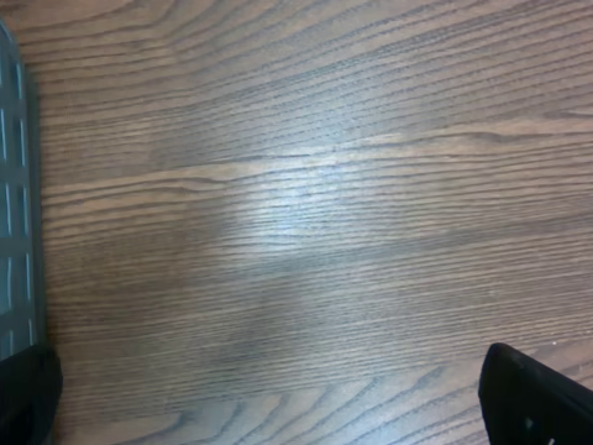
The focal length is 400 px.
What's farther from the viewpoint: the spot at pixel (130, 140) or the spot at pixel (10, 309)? The spot at pixel (130, 140).
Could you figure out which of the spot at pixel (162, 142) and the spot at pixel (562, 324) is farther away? The spot at pixel (562, 324).
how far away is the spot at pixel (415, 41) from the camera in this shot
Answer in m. Around 0.281 m.
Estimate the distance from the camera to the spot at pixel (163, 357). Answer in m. Around 0.259 m.
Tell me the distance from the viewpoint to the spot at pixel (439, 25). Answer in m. Around 0.283 m.
